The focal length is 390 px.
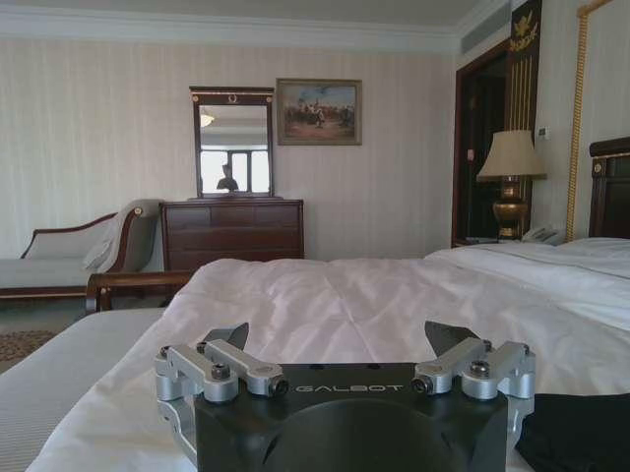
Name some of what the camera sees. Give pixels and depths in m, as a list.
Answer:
- clothes (575,434): 0.479 m

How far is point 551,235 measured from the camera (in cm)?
231.1

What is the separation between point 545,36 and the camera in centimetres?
259.3

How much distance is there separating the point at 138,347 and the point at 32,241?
3.385 m

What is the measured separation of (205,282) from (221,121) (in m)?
2.579

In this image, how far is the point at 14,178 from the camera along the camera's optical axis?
11.069 ft

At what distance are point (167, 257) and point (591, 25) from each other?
3.266 meters

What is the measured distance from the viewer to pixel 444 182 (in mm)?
3934

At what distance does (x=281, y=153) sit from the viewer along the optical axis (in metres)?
3.677

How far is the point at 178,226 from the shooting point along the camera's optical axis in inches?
124.10

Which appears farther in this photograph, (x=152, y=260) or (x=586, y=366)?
(x=152, y=260)

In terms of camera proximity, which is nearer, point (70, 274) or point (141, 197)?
point (70, 274)

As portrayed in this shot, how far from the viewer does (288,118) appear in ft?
11.934

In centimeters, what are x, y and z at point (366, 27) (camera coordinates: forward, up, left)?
(364.8, 202.7, -47.1)

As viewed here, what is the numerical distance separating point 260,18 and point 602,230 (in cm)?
313.8

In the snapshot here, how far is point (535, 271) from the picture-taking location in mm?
1272

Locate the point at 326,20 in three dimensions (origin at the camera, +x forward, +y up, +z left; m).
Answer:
(3.518, 2.018, -0.086)

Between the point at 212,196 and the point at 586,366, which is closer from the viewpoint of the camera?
the point at 586,366
